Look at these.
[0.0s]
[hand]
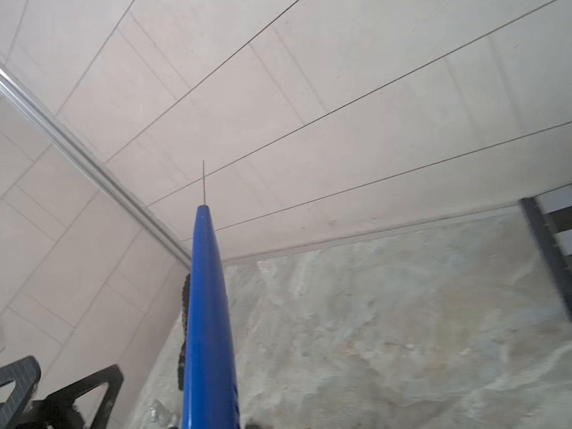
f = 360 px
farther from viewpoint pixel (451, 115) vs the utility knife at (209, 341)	pixel (451, 115)
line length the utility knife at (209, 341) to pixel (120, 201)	77.3 cm
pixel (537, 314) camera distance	40.1 cm
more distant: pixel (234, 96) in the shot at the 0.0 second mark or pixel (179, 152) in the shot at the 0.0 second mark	pixel (179, 152) in the shot at the 0.0 second mark
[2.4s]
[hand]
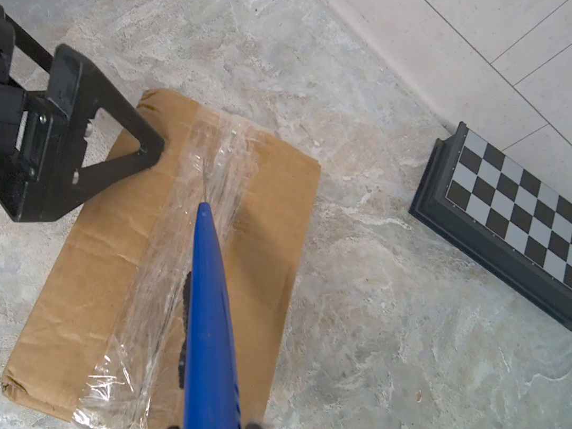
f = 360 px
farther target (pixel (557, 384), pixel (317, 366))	pixel (557, 384)
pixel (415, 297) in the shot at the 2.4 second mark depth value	44.8 cm
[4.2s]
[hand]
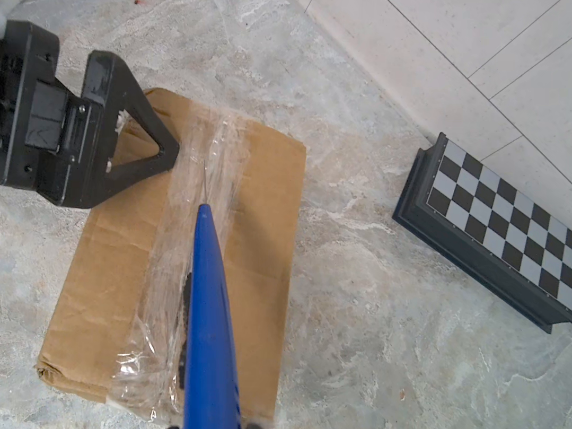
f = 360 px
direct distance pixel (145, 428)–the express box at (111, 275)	18.3 cm
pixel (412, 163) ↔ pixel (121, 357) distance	47.7 cm
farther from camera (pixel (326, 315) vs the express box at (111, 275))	pixel (326, 315)
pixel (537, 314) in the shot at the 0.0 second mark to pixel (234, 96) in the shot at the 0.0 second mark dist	42.5 cm
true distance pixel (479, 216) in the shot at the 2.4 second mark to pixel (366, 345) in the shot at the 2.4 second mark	20.0 cm
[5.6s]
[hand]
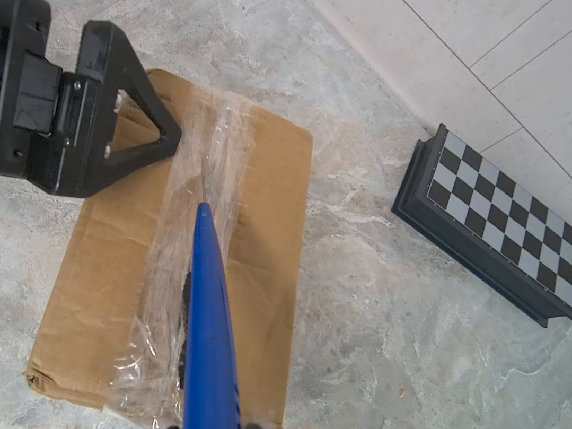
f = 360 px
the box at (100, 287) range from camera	16.1 cm
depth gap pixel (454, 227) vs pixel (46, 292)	20.2 cm
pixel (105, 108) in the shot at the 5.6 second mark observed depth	14.0 cm
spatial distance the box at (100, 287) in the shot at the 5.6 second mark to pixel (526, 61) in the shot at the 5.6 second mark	53.3 cm
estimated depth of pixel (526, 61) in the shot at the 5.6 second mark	50.4 cm
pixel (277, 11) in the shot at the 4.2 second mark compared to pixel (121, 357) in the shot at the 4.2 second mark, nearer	pixel (121, 357) in the shot at the 4.2 second mark
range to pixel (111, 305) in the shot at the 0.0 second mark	72.3 cm
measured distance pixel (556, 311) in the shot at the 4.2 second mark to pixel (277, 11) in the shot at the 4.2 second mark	51.3 cm
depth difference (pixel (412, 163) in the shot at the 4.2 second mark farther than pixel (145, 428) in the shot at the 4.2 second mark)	26.7 cm
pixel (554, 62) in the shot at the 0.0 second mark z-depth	41.8 cm
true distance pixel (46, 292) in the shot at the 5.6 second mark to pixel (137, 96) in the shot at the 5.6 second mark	21.1 cm
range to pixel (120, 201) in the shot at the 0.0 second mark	77.1 cm
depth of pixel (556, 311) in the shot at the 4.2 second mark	50.6 cm
